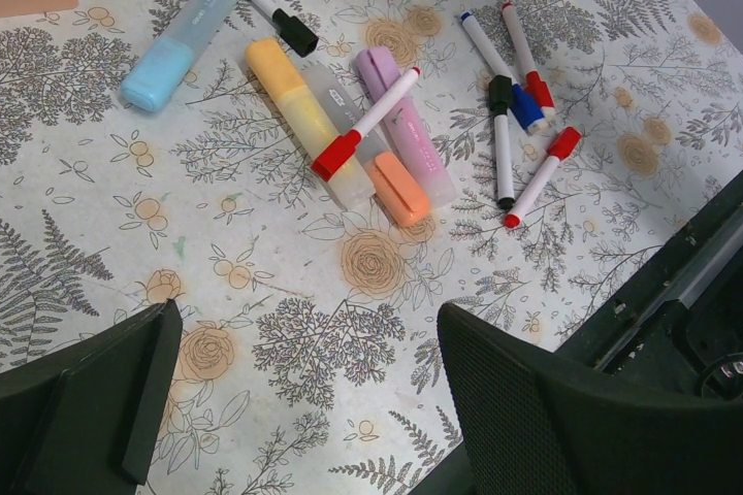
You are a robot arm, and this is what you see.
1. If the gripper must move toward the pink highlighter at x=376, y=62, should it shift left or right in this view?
right
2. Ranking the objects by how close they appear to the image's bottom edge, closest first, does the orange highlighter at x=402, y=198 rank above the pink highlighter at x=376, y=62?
yes
